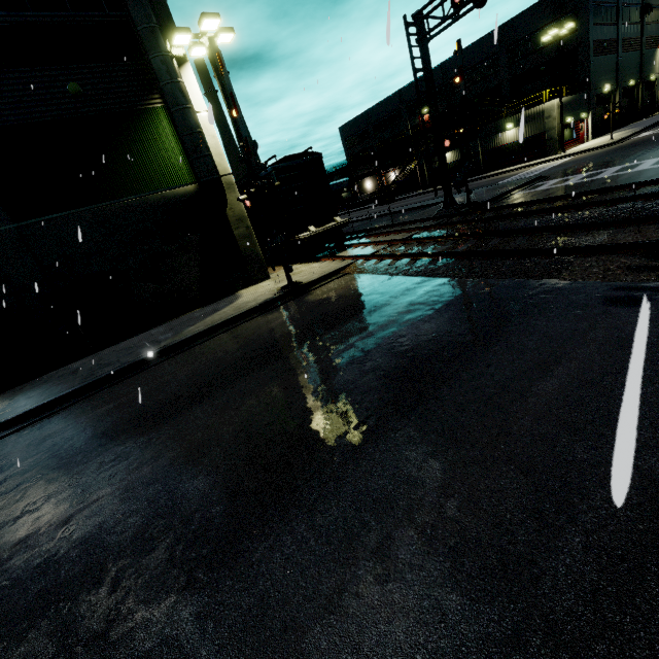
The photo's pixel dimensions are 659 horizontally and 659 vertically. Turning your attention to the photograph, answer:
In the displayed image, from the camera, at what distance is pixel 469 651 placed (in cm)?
211

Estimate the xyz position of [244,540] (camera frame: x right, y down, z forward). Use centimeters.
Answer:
(-87, 216, 337)

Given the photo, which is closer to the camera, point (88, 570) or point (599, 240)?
point (88, 570)

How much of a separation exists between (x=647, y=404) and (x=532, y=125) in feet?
135

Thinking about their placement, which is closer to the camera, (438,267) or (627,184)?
(438,267)

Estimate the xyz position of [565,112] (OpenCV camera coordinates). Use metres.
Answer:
(23.69, -21.73, 33.03)

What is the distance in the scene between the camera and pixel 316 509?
345 centimetres

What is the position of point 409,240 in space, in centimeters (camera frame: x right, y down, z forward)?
(339, -378, 1399)

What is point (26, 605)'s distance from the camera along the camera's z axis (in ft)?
11.3

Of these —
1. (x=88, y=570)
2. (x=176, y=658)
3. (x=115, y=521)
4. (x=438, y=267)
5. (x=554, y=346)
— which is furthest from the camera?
(x=438, y=267)

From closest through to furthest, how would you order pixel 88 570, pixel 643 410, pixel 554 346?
pixel 643 410
pixel 88 570
pixel 554 346

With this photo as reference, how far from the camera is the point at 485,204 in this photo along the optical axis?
18.5 m

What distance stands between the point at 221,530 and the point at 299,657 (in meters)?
1.55

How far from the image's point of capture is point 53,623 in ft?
10.4

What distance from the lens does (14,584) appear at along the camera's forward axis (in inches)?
148

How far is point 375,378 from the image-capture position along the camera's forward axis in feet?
17.9

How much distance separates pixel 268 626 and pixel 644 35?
67.3 meters

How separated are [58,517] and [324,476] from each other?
13.0 feet

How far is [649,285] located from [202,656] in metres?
7.70

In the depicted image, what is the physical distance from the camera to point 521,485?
301 cm

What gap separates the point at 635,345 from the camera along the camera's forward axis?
413 millimetres

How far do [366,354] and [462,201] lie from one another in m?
19.3

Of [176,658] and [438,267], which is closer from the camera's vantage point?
[176,658]
